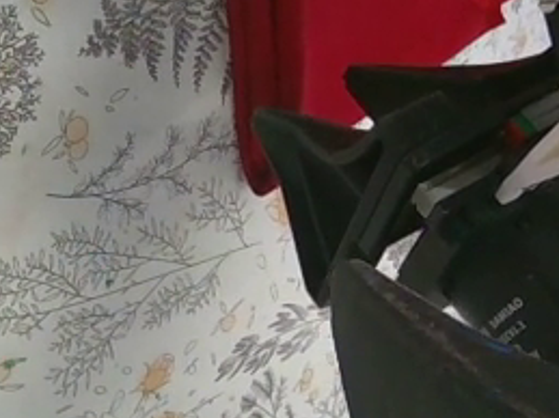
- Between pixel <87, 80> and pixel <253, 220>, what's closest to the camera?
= pixel <87, 80>
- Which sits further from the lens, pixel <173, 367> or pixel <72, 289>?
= pixel <173, 367>
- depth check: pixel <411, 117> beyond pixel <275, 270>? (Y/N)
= N
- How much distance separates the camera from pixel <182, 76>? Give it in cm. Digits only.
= 32.8
